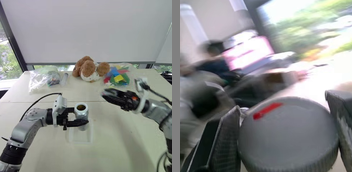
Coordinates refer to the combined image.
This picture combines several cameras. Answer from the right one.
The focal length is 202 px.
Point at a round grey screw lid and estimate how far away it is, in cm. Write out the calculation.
Position in the image: (287, 139)
Opposite edges: (237, 146), (338, 137)
Size in pixels = sqrt((338 - 237)^2 + (146 - 137)^2) = 101 px
Actual size: about 4.3 cm
Distance from the camera = focal length * actual size / size in pixels = 202 * 4.3 / 101 = 8.6 cm
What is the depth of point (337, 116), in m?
0.085
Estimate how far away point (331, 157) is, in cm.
7.8
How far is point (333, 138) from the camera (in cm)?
8.1
